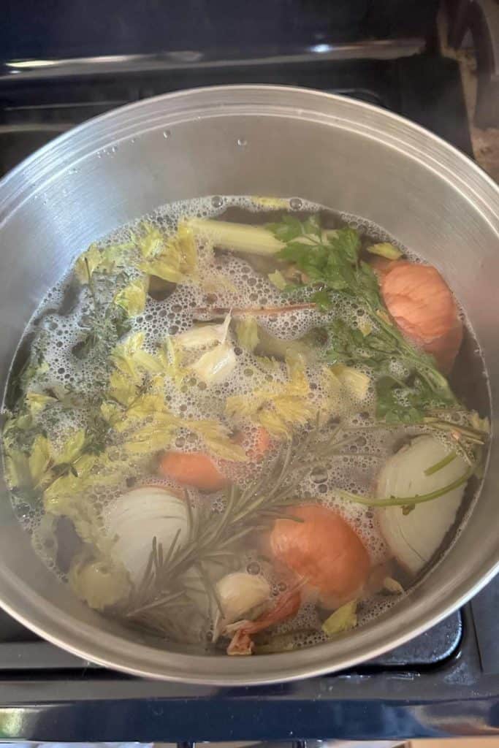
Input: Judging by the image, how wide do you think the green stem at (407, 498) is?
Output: 4 millimetres
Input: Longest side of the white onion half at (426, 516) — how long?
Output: 69 millimetres
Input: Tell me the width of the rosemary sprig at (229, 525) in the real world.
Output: 36 millimetres
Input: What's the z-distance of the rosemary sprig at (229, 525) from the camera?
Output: 515 millimetres
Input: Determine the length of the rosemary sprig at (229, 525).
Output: 142 millimetres
